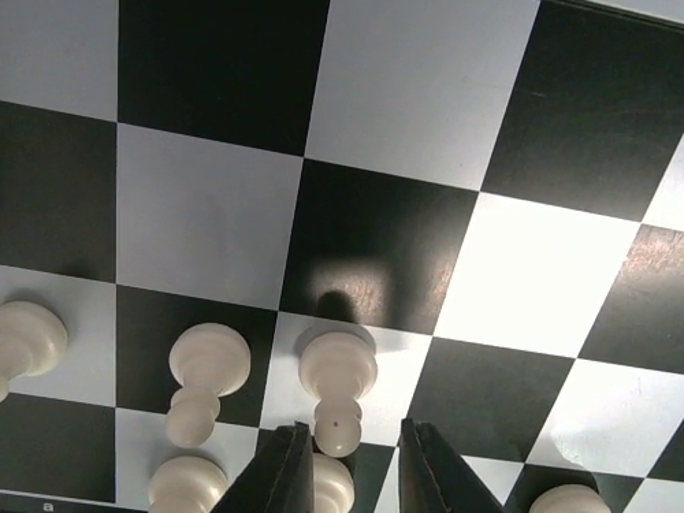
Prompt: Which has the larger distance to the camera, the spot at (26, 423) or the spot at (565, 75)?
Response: spot at (26, 423)

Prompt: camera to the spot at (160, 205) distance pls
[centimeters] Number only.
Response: 9.7

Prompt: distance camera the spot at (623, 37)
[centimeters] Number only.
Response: 8.3

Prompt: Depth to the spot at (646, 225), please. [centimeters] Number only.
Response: 9.8

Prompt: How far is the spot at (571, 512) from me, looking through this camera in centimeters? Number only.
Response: 12.4

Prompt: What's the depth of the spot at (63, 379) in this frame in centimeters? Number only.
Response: 11.4

